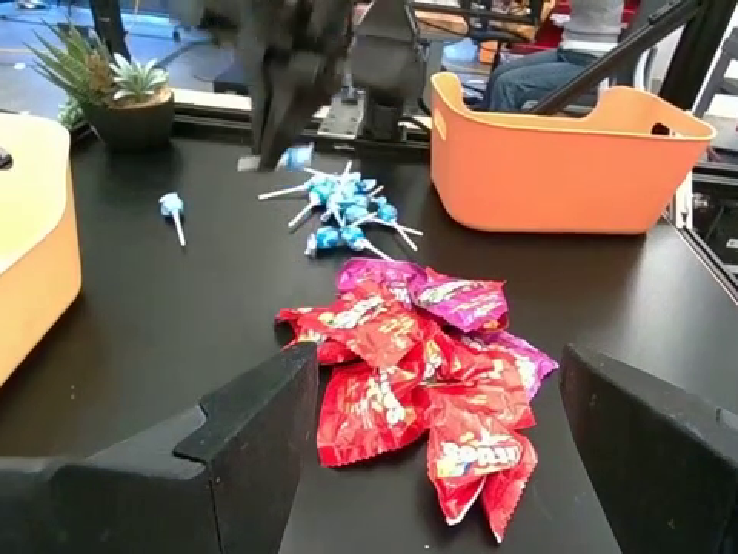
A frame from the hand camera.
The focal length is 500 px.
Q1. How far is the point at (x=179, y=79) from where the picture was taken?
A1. 3.241 m

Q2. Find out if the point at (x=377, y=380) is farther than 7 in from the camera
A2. yes

